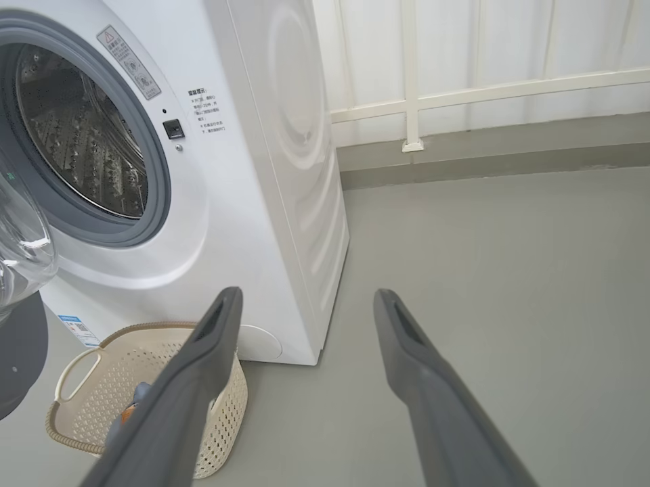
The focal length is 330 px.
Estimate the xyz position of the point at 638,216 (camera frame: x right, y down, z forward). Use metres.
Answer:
(0.713, -0.061, 0.787)

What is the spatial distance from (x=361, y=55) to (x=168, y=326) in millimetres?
1008

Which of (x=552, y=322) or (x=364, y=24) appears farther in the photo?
(x=364, y=24)

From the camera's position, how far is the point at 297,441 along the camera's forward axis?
0.506m

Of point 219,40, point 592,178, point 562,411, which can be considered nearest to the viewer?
point 219,40

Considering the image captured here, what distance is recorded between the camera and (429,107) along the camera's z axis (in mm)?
1119

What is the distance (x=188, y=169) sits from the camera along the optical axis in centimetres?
41.1

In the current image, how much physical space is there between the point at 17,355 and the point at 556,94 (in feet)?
4.856

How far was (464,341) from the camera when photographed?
60.3 centimetres

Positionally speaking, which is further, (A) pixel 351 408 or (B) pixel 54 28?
(A) pixel 351 408

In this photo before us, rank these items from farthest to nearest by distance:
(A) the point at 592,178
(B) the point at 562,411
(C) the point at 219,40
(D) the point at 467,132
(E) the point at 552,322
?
(D) the point at 467,132 > (A) the point at 592,178 > (E) the point at 552,322 > (B) the point at 562,411 > (C) the point at 219,40

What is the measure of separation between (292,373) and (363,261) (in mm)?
342

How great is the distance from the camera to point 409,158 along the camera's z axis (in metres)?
1.151

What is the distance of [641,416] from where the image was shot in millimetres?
453

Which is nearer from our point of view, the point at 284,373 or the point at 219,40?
the point at 219,40

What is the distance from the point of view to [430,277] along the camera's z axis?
2.465ft

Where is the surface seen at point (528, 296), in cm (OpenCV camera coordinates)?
(38.4, 10.1, 65.8)

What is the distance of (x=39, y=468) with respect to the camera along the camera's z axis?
0.525 metres

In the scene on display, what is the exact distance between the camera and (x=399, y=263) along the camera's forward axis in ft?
2.662

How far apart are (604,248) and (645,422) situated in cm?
39.4

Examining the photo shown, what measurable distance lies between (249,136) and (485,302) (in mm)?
547

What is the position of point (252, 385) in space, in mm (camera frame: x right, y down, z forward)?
(-132, 261, 600)

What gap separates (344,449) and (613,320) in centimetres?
49.6
